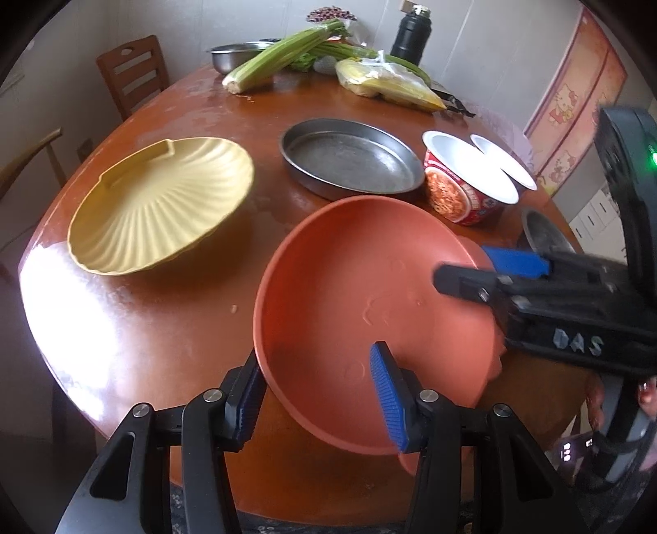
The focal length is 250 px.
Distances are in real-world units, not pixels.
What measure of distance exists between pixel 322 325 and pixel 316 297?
16 mm

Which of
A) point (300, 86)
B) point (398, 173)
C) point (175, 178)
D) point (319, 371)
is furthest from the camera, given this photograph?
point (300, 86)

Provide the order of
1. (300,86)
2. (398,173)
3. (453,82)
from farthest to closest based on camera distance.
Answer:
(453,82) → (300,86) → (398,173)

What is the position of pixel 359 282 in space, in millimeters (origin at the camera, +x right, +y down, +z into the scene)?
(22, 0, 156)

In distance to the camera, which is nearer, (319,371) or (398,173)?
(319,371)

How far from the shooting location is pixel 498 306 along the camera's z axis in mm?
97

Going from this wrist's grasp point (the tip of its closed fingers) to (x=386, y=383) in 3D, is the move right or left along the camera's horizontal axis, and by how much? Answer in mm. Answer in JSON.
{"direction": "right", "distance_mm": 25}

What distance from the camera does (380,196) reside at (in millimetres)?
164

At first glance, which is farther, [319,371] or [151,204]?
[151,204]

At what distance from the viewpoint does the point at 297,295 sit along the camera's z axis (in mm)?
134

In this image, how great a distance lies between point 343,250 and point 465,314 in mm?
92

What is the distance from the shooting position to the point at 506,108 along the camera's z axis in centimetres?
95.7

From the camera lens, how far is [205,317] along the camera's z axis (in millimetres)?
133

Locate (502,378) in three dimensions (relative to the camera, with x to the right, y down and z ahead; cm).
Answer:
(13.2, 7.2, 14.2)

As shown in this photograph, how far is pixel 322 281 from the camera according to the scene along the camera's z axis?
146 millimetres

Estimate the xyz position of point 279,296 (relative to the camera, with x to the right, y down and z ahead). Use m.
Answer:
(-0.022, 0.007, 0.126)

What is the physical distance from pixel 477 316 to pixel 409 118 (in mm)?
379

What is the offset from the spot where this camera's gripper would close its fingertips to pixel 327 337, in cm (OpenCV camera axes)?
(0.2, -0.5, 0.4)

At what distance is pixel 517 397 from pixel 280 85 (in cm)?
54.6

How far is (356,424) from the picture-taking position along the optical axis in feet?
0.360

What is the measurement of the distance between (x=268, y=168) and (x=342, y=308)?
0.148 m

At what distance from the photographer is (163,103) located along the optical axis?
0.931ft

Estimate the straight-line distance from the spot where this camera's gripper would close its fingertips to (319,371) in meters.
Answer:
0.014

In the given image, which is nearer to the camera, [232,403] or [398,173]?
[232,403]

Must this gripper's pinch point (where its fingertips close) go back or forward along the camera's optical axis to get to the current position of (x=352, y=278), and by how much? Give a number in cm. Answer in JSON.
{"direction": "forward", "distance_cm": 2.4}

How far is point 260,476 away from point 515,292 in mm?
145

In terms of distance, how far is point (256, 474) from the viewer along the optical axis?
9.5 centimetres
